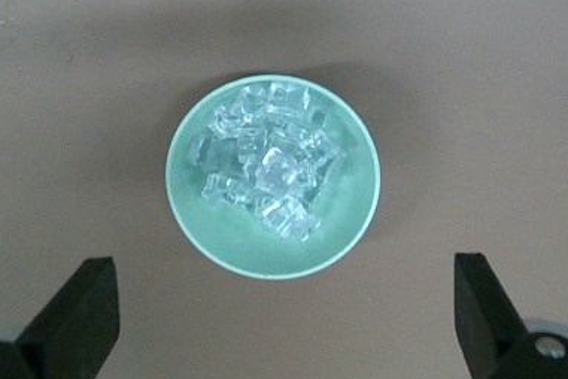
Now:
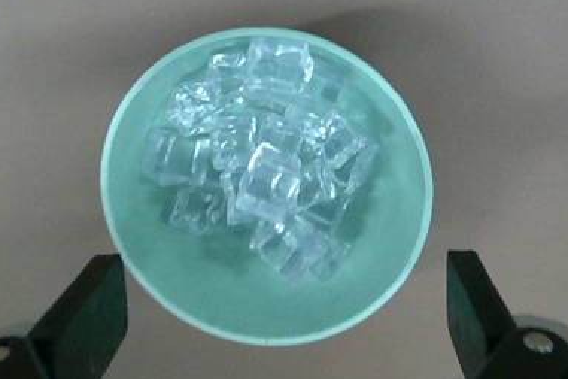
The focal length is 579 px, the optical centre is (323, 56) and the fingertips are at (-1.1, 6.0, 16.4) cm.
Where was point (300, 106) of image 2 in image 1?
[297, 124]
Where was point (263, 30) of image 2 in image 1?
[279, 77]
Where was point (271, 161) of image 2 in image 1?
[279, 159]
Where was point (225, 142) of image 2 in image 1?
[247, 145]
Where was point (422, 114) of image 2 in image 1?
[378, 134]
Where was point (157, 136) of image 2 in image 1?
[200, 138]
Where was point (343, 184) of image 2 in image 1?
[321, 178]
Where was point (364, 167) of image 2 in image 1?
[336, 168]
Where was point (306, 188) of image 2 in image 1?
[298, 179]
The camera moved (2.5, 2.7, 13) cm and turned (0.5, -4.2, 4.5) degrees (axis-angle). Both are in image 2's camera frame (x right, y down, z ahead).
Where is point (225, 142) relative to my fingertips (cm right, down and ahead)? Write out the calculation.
In image 1: (247, 145)
Lens distortion: small
Corrected for the turn = (247, 145) rotated by (-0.5, 4.2, -4.5) degrees = (297, 154)
Parallax in x = 297 - 225 = 72 px
Pixels from centre = 297 - 323 = -26 px
Depth = (focal length × move right - pixels from centre × move ahead) / parallax = (579 × 2.5 - (-26) × 13) / 72 = (1447.5 - (-338)) / 72 = 1785.5 / 72 = 24.8 cm
Right of the camera = (x - centre x) × depth / focal length = (225 - 323) × 24.8 / 579 = -4.2 cm
Down from the camera = (y - centre y) × depth / focal length = (142 - 56) × 24.8 / 579 = 3.7 cm
From the fingertips = (right, down, depth) - fingertips = (-4.2, 3.7, 24.8) - (-1.1, 6.0, 16.4) = (-3.1, -2.3, 8.4) cm
Would closing now pinch that exact spot? no
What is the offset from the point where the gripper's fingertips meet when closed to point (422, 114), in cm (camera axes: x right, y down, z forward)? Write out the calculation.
In image 1: (378, 134)
Lens distortion: small
Corrected for the turn = (378, 134) rotated by (-0.5, 4.2, -4.5) degrees = (428, 134)
Parallax in y = 134 - 114 = 20 px
Pixels from centre = 134 - 56 = 78 px
Depth = (focal length × move down - pixels from centre × move ahead) / parallax = (579 × 2.7 - 78 × 13) / 20 = (1563.3 - 1014) / 20 = 549.3 / 20 = 27.5 cm
Right of the camera = (x - centre x) × depth / focal length = (422 - 323) × 27.5 / 579 = 4.7 cm
Down from the camera = (y - centre y) × depth / focal length = (114 - 56) × 27.5 / 579 = 2.8 cm
From the fingertips = (right, down, depth) - fingertips = (4.7, 2.8, 27.5) - (-1.1, 6.0, 16.4) = (5.8, -3.2, 11.1) cm
Would closing now pinch that exact spot? no
